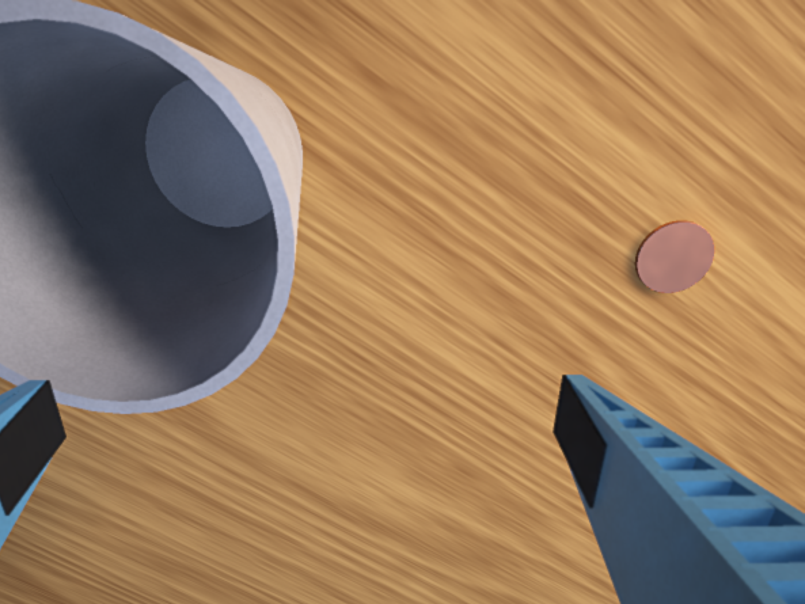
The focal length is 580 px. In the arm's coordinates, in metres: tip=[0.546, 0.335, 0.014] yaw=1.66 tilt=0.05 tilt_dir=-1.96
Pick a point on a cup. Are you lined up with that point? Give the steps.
Cup: pixel (107, 205)
Going straight down, the gripper lands at: (345, 246)
Offset right in the picture ~ -0.065 m
Offset up in the picture ~ 0.022 m
Picture right, in the arm's axes = (cos(yaw), sin(yaw)) = (cos(1.66), sin(1.66)) = (-0.089, 0.996)
Picture up, in the arm's axes = (-sin(yaw), cos(yaw)) = (-0.996, -0.089)
Move = offset right * picture right + offset up * picture up = -0.065 * (-0.089, 0.996) + 0.022 * (-0.996, -0.089) = (-0.016, -0.067) m
Goal = tip + move = (0.546, 0.335) + (-0.016, -0.067) = (0.530, 0.268) m
Length of the move = sqrt((-0.016)**2 + (-0.067)**2) = 0.069 m
Lined up (within 0.02 m)? 0.069 >= 0.02, so no
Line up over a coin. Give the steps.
Coin: pixel (675, 257)
Going straight down, the gripper lands at: (345, 246)
Offset right in the picture ~ 0.113 m
Offset up in the picture ~ -0.003 m
Picture right, in the arm's axes = (cos(yaw), sin(yaw)) = (cos(1.66), sin(1.66)) = (-0.089, 0.996)
Picture up, in the arm's axes = (-sin(yaw), cos(yaw)) = (-0.996, -0.089)
Move = offset right * picture right + offset up * picture up = 0.113 * (-0.089, 0.996) + (-0.003) * (-0.996, -0.089) = (-0.007, 0.113) m
Goal = tip + move = (0.546, 0.335) + (-0.007, 0.113) = (0.539, 0.448) m
Length of the move = sqrt((-0.007)**2 + 0.113**2) = 0.113 m
Lined up to begin with (within 0.02 m)? 0.113 >= 0.02, so no
